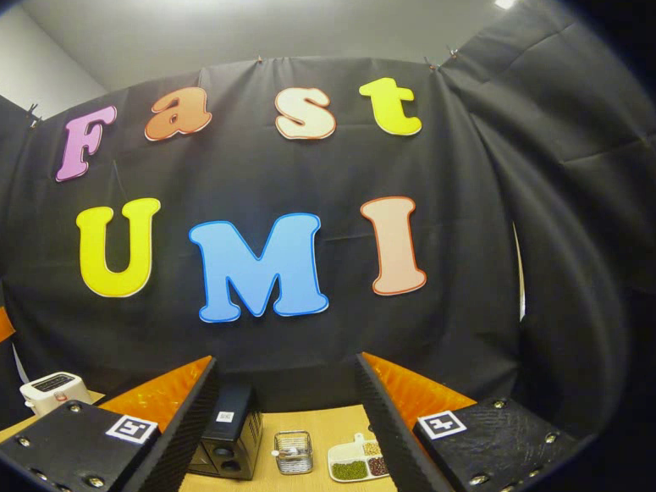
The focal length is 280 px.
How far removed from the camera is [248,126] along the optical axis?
0.71m

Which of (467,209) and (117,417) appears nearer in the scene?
(117,417)

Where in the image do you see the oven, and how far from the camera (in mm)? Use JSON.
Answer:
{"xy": [228, 441], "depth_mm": 309}

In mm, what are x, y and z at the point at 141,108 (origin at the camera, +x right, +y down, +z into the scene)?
(-617, -552, 651)

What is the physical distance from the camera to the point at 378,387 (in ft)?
0.36

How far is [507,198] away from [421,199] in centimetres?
30.8

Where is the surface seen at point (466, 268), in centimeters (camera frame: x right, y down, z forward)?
(41.7, 7.2, 72.6)

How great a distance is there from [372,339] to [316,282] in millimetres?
240

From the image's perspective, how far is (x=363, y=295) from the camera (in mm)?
705

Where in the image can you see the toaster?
[53, 392]

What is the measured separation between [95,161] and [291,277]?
2.580 feet

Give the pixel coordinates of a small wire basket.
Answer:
[294,451]

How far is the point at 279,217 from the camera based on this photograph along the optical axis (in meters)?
0.69

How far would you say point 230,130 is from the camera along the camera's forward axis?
2.289ft

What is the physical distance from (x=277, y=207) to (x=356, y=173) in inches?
9.99

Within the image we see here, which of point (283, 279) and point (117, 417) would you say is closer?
point (117, 417)

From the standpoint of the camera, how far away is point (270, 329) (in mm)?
653

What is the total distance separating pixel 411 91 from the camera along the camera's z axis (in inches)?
32.33

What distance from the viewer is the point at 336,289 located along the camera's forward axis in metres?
0.70
